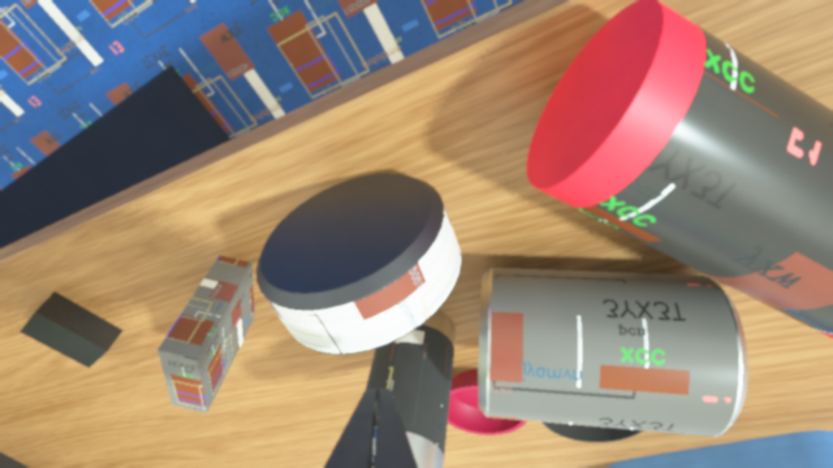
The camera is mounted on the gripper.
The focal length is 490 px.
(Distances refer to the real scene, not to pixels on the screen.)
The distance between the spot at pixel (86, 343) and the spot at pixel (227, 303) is 15.3 cm.
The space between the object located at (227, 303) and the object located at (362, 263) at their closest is 5.1 cm.
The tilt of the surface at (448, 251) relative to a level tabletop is 82°.
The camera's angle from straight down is 41°.
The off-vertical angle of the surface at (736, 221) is 90°.
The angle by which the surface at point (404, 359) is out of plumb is 0°.
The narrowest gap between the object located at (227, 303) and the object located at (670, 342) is 13.6 cm.
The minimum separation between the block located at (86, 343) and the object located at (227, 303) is 9.6 cm.
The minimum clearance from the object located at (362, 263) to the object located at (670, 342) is 2.2 cm.
